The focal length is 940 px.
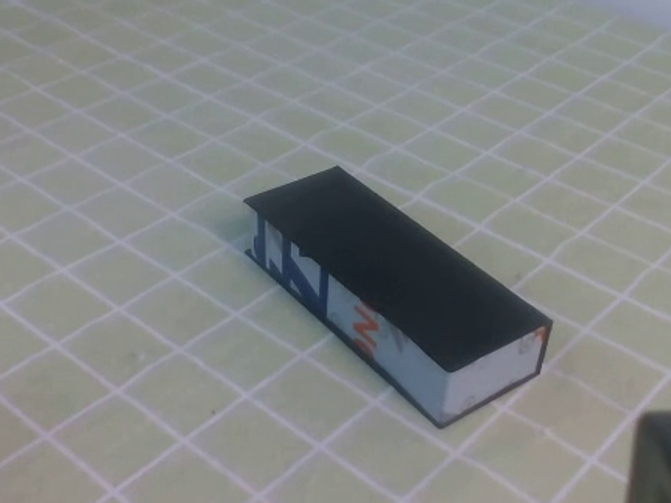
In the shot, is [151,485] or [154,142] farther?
[154,142]

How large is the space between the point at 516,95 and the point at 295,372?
0.335 m

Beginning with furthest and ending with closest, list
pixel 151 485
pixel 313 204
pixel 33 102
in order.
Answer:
pixel 33 102 → pixel 313 204 → pixel 151 485

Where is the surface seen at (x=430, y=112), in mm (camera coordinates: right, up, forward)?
(67, 98, 676)

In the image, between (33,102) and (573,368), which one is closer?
(573,368)

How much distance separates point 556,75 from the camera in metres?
0.730

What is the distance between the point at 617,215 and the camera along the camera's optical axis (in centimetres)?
58.4

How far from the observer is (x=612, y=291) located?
523 millimetres

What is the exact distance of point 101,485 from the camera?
1.309ft

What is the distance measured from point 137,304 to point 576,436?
0.761ft

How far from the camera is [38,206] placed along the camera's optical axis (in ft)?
1.851

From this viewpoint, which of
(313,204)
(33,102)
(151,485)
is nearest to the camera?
(151,485)

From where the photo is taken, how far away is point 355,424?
0.434 meters

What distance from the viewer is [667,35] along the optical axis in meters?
0.801

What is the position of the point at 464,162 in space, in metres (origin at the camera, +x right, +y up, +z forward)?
(0.085, 0.058, 0.623)

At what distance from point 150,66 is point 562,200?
1.053 ft

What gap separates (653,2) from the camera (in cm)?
80.1

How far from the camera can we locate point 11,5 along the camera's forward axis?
788 mm

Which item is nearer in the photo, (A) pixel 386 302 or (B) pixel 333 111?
(A) pixel 386 302

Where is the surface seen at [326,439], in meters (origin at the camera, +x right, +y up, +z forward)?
(-0.004, -0.086, 0.426)

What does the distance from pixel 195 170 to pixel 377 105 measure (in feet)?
0.495

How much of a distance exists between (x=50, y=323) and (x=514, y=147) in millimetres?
329

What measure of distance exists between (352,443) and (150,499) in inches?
3.65
